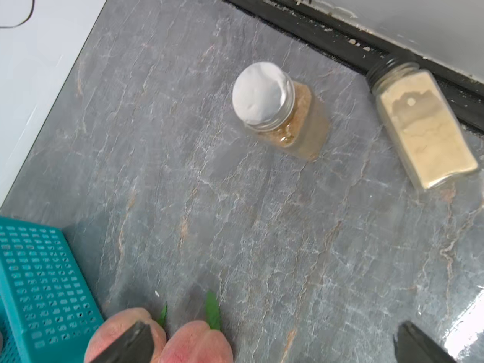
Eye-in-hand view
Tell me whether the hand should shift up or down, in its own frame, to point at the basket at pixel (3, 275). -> down
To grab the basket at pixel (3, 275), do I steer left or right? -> left
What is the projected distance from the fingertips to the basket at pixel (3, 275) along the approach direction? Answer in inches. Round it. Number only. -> 5
